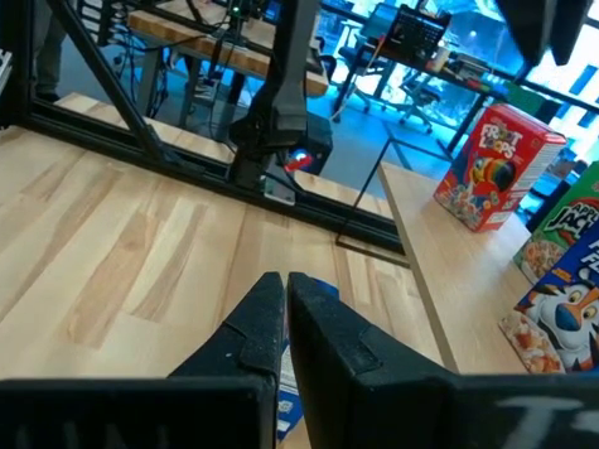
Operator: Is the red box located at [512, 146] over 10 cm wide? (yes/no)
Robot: no
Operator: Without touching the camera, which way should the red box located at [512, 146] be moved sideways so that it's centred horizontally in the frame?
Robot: left
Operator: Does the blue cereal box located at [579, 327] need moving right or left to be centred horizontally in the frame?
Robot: left
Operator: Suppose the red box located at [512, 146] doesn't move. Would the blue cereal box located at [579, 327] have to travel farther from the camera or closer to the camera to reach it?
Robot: farther
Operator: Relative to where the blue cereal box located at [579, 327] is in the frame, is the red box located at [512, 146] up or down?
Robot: up
